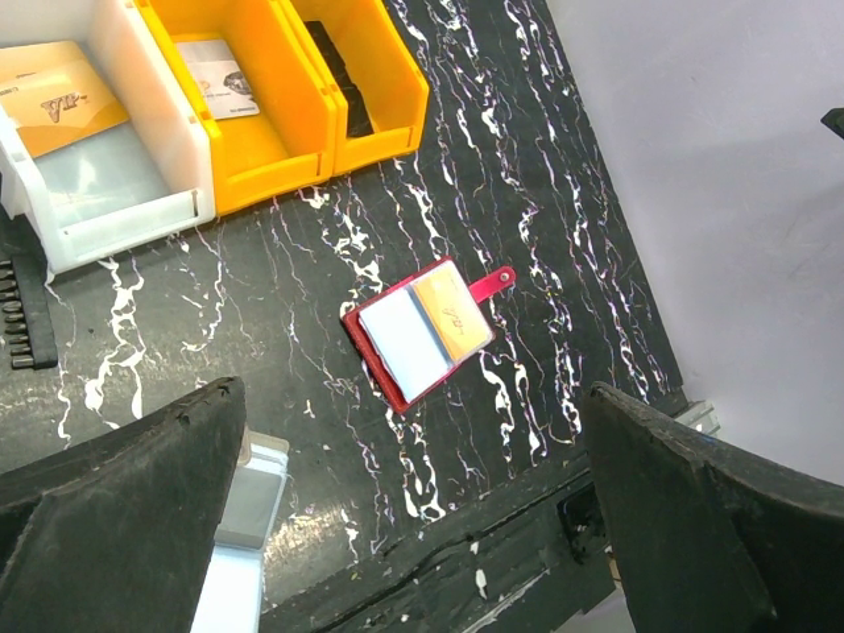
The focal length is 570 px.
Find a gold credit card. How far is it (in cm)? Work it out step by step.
Location: (447, 302)
Edge pixels: (431, 271), (475, 351)
Size in the image = √((475 − 431)² + (351 − 271)²) = 91 px
Real size ≈ 9.2 cm
Depth = focal length × real size / size in the image = 570 × 9.2 / 91 = 57.6 cm
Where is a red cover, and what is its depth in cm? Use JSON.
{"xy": [482, 289], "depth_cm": 63.1}
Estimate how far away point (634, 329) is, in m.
0.804
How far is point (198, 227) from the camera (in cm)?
46.0
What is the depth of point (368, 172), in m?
0.584
